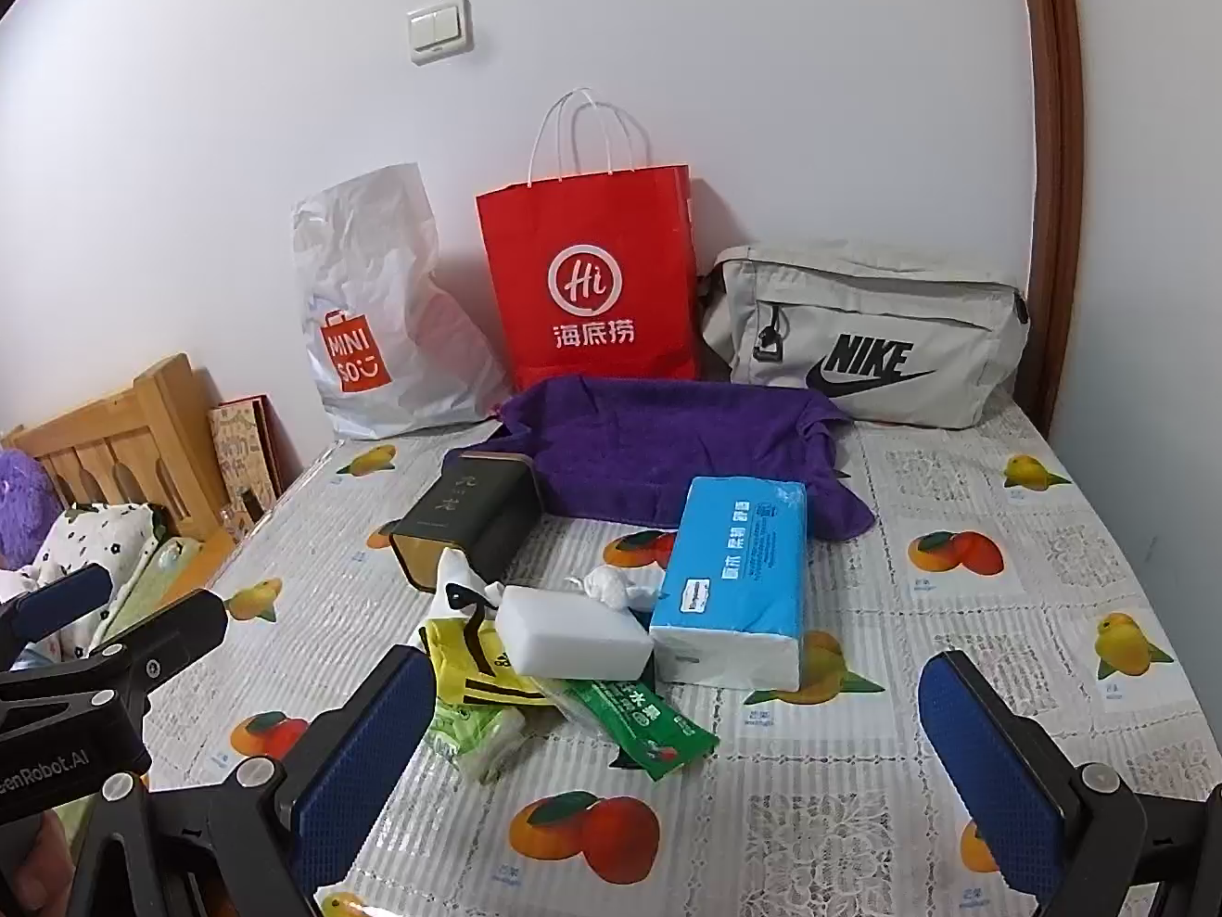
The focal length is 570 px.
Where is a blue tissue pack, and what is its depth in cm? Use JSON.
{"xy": [730, 612], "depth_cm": 32.6}
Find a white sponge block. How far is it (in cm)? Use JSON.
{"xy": [554, 633], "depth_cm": 28.9}
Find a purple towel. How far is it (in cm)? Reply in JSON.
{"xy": [617, 449], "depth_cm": 59.6}
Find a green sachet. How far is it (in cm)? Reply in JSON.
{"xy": [631, 713], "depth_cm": 30.9}
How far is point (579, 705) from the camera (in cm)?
30.9
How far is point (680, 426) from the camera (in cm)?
62.0
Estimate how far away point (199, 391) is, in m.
0.798
